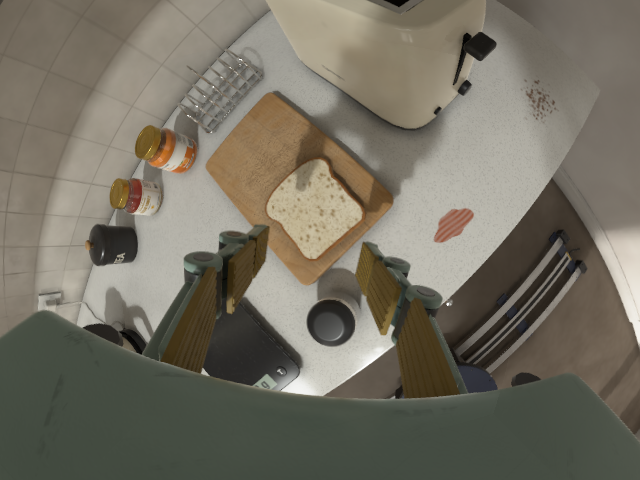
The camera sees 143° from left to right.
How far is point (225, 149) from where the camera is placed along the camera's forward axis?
382mm

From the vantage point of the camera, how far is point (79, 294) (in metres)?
0.56

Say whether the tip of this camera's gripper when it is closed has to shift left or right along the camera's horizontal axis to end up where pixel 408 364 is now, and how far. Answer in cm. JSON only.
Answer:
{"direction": "right", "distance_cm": 4.5}

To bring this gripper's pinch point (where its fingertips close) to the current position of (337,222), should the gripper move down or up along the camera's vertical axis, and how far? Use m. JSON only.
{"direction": "up", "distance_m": 0.038}

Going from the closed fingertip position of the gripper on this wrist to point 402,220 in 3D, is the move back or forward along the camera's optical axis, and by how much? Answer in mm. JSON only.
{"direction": "forward", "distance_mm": 131}

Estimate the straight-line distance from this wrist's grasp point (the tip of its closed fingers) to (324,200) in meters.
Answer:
0.14

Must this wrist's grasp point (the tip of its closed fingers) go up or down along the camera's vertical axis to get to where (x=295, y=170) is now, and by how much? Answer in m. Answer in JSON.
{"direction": "up", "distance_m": 0.109}

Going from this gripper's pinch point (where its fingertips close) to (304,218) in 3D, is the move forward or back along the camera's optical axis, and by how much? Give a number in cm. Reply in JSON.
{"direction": "forward", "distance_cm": 13.1}

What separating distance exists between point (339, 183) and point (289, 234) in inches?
3.66

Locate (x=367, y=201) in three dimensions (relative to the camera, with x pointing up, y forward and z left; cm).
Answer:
(4.9, 32.2, -6.1)

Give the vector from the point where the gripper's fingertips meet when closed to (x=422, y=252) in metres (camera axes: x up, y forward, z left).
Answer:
(-0.001, 0.124, -0.142)

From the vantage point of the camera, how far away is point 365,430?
2.4 cm

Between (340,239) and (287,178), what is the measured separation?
10.9 cm

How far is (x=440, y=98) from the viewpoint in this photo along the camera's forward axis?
25.3cm

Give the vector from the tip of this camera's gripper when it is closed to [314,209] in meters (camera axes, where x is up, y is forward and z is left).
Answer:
(0.055, 0.128, 0.002)

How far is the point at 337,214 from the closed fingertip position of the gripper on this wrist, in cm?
13.2

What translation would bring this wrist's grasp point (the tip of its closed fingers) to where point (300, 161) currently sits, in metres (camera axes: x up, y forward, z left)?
(0.125, 0.147, 0.022)

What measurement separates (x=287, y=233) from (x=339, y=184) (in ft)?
0.31

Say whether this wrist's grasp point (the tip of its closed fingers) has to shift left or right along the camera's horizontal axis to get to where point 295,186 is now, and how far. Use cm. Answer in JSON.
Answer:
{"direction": "left", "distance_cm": 2.7}

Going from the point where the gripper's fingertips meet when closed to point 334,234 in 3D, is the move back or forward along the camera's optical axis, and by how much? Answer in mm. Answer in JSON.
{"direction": "forward", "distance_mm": 121}
